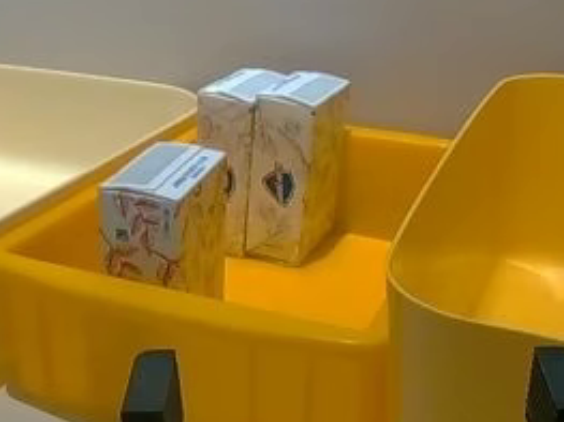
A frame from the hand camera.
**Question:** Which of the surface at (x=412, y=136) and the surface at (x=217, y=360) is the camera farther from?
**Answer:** The surface at (x=412, y=136).

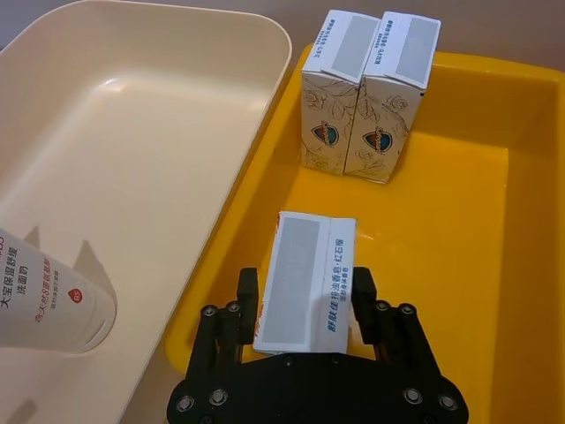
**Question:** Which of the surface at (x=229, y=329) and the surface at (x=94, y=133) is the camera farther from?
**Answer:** The surface at (x=94, y=133).

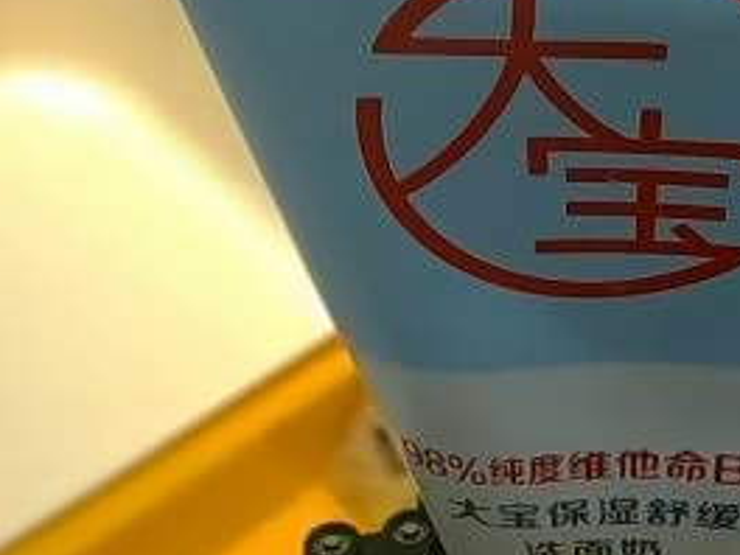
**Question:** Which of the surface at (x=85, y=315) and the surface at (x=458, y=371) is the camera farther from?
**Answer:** The surface at (x=85, y=315).

